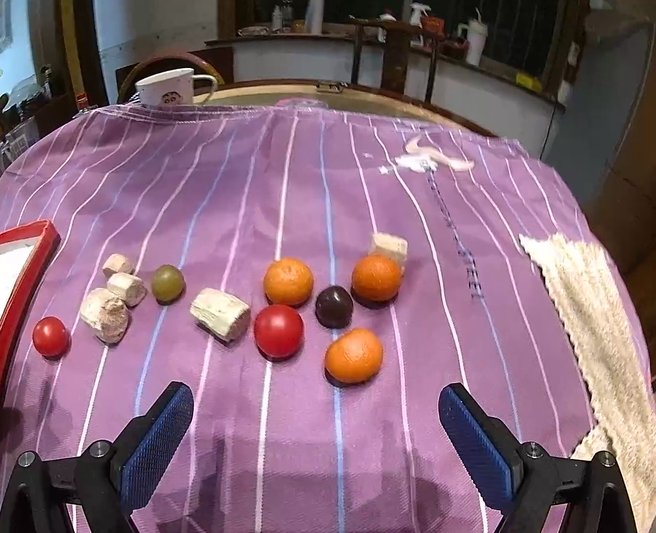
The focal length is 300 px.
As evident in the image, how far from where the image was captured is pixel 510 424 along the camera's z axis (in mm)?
160

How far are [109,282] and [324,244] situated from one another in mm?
178

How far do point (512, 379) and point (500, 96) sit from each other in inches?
63.53

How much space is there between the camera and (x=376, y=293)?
20.5 cm

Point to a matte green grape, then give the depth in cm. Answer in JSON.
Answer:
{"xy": [167, 282], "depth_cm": 19.5}

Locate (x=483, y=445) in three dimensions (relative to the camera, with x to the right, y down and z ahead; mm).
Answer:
(45, 50, 67)

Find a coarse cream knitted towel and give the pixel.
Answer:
[602,313]

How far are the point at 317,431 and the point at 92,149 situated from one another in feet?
1.70

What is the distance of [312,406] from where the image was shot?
0.16 m

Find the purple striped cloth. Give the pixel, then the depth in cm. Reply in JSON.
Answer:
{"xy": [242, 194], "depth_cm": 28.9}

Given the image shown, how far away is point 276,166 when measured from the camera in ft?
1.09

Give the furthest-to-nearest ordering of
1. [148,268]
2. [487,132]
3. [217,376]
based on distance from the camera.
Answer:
1. [487,132]
2. [148,268]
3. [217,376]

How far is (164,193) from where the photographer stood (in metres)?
0.30

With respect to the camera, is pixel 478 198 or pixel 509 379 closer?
pixel 509 379

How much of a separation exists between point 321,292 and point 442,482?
0.476 ft

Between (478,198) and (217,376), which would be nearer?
(217,376)

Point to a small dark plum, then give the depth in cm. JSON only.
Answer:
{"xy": [333, 306], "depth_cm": 19.5}

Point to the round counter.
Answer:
[370, 98]

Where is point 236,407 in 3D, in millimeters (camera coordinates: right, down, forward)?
(-53, 81, 157)

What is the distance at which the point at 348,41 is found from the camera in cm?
117.2

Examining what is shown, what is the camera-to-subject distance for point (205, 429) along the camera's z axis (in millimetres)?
144

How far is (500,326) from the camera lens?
0.21m
